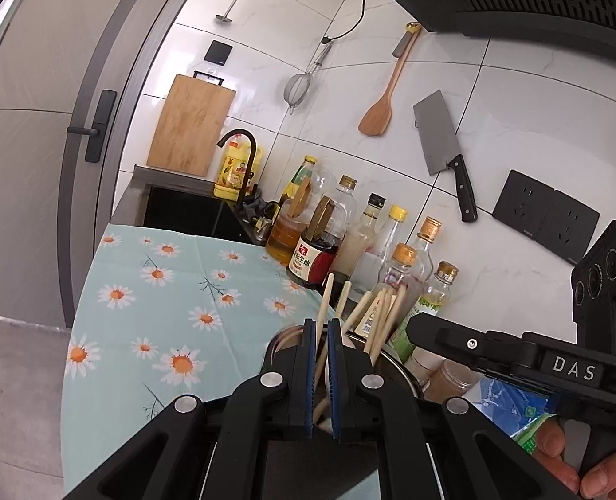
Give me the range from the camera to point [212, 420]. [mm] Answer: 67 mm
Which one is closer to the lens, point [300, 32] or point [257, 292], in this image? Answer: point [257, 292]
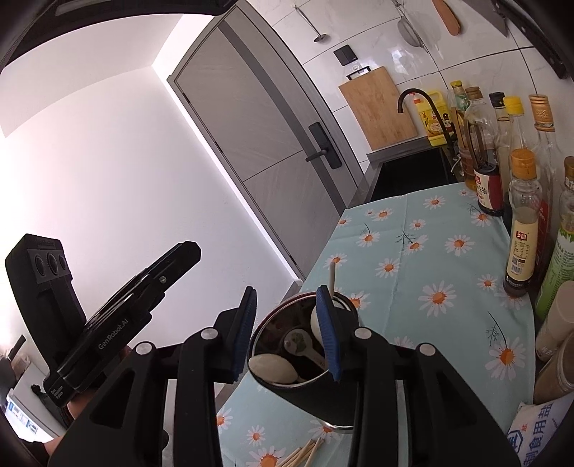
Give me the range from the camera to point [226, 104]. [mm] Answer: 1236 mm
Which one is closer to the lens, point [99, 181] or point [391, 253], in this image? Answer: point [391, 253]
